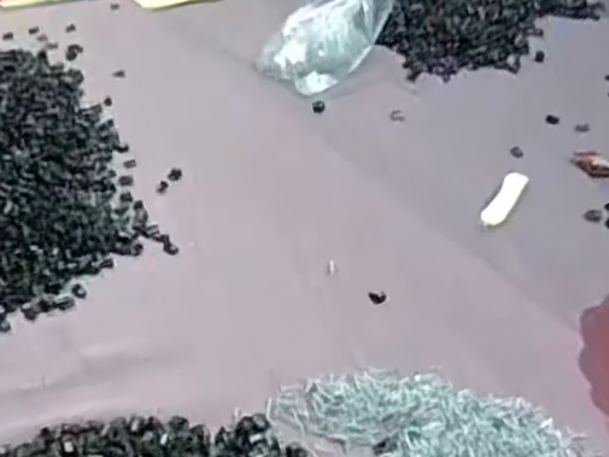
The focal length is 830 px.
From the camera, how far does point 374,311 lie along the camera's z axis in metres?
0.730

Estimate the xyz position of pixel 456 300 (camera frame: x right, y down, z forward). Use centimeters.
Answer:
(13.8, 6.5, 75.9)

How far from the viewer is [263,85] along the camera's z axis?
107.1 cm

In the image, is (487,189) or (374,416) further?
(487,189)

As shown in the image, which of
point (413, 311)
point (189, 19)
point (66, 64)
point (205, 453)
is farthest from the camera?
point (189, 19)

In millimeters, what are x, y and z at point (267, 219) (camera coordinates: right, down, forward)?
(-38, -9, 840)

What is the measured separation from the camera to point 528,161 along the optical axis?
37.30 inches

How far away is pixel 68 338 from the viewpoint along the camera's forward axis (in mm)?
678

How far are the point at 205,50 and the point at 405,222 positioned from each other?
448 mm

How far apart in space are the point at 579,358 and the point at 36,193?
1.711 ft

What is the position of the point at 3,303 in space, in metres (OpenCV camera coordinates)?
(-0.259, 0.064, 0.701)

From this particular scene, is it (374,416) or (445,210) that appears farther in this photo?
(445,210)

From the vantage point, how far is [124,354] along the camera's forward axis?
2.165 feet

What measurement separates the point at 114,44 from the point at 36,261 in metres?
0.509

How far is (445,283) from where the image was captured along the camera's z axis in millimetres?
781

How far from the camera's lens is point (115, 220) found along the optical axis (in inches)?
31.50

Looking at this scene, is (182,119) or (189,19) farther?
(189,19)

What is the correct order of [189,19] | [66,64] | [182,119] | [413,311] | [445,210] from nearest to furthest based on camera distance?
[413,311], [445,210], [182,119], [66,64], [189,19]

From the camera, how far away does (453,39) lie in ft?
3.924

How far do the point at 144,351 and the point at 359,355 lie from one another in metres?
0.177

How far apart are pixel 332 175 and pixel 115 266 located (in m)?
0.285

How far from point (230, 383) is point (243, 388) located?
0.011 metres

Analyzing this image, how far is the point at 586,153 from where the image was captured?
92.9 centimetres
